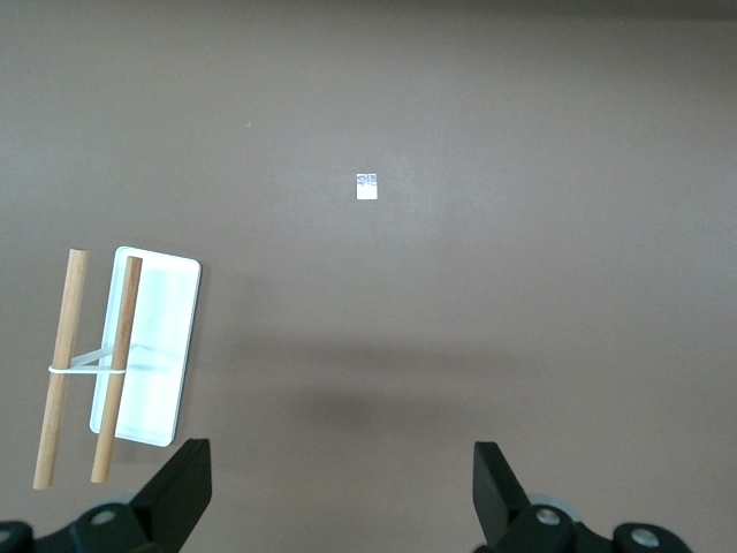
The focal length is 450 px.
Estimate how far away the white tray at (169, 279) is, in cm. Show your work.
Actual span ≈ 23.7 cm
Edge pixels: (129, 439), (159, 253)
Span in pixels = sqrt((159 - 129)^2 + (439 - 253)^2) = 188 px
Distance from the camera = focal length * actual span / span in pixels = 450 * 23.7 / 188 = 56.7 cm
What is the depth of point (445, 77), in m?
0.531
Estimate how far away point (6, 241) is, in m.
0.555
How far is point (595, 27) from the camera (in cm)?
52.4
